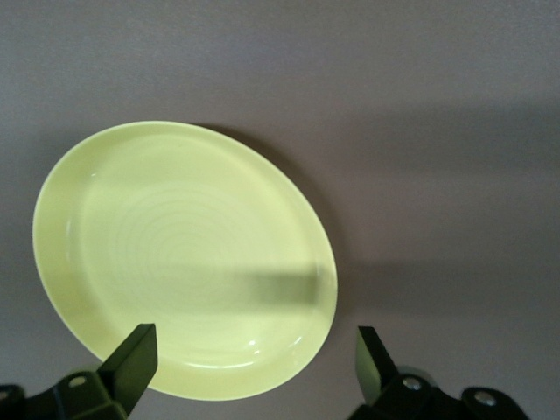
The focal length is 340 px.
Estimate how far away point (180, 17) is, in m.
0.164
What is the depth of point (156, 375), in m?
0.235
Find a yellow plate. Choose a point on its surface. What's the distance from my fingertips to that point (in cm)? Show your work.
Where the fingertips would meet: at (259, 334), depth ≈ 16.4 cm
Yellow plate: at (168, 227), depth ≈ 20.3 cm
Forward = object depth - fingertip depth = 20.3 - 16.4 = 3.9 cm
Right of the fingertips ≈ -5.8 cm
Down from the fingertips ≈ -5.0 cm
Total distance = √(forward² + right² + down²) = √(3.9² + (-5.8)² + (-5.0)²) = 8.6 cm
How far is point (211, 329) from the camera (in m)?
0.223
